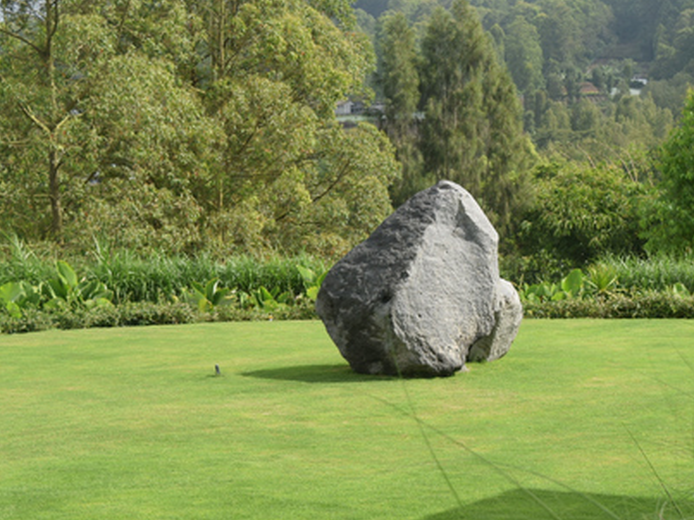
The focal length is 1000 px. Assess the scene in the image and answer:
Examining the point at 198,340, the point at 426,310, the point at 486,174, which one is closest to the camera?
the point at 426,310

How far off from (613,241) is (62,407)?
20.8 m

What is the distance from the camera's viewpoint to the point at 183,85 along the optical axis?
22.9 metres

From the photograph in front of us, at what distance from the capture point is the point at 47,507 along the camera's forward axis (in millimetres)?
4332

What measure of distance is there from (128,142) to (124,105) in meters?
1.01

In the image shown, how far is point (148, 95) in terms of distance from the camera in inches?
789

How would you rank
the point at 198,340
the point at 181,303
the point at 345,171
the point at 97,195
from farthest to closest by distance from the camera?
1. the point at 345,171
2. the point at 97,195
3. the point at 181,303
4. the point at 198,340

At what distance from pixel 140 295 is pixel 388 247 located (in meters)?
6.98

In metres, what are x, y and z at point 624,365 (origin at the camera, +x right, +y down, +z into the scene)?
(2.10, 0.80, 7.47)

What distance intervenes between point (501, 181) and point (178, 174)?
2018 centimetres

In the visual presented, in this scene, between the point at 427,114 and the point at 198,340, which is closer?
the point at 198,340

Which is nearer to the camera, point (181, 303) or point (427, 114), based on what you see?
point (181, 303)

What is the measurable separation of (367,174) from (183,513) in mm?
20879

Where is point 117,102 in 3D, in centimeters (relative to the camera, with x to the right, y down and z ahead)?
(-444, -307, 1972)

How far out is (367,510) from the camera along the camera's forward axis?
161 inches

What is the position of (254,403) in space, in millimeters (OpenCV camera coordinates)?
(-589, 918, 6505)

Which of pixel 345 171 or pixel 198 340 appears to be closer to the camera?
pixel 198 340

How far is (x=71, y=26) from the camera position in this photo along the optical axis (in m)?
20.3

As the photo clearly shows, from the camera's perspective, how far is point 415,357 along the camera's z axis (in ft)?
23.3

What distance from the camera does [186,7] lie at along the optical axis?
78.7ft

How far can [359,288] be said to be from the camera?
7.14 metres

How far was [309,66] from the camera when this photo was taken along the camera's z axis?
955 inches

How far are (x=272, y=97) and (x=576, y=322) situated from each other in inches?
522
